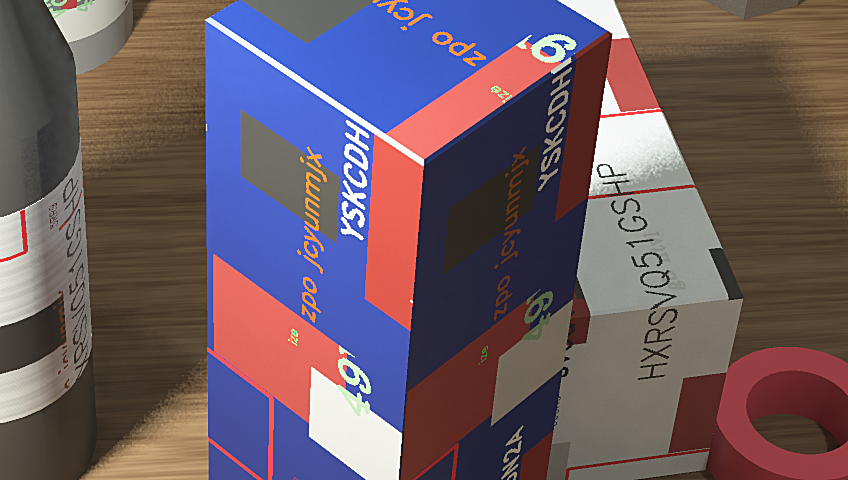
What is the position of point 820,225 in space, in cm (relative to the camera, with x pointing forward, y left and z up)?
(76.4, -12.8, 0.5)

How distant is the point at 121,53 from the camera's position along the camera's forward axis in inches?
31.65

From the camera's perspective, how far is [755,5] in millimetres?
834

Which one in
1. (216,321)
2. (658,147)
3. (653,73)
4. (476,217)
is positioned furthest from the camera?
(653,73)

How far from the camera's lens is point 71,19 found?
0.777 m

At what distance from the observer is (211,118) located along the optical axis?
531mm

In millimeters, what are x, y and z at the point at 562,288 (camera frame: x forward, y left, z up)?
(568, -33, -12)

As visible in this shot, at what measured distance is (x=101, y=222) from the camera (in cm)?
74.5

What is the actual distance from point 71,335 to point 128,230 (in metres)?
0.116

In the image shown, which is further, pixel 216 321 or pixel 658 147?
pixel 658 147

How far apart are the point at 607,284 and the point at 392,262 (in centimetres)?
13.8

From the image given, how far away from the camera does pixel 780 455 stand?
66.8 centimetres

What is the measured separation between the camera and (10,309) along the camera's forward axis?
23.79 inches

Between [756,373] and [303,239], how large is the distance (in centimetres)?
20.7

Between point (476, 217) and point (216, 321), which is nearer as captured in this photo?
point (476, 217)

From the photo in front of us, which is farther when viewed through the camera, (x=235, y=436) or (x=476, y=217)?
(x=235, y=436)

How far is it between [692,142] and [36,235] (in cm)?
27.2

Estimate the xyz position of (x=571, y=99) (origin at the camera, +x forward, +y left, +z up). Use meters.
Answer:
(0.519, -0.032, 0.031)

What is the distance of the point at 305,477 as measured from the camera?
0.584 m

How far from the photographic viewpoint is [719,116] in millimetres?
799

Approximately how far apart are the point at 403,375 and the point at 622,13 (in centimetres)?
33.4

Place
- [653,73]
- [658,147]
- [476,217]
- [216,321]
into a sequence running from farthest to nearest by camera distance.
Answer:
[653,73] > [658,147] > [216,321] > [476,217]

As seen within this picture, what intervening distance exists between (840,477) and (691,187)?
9.2cm
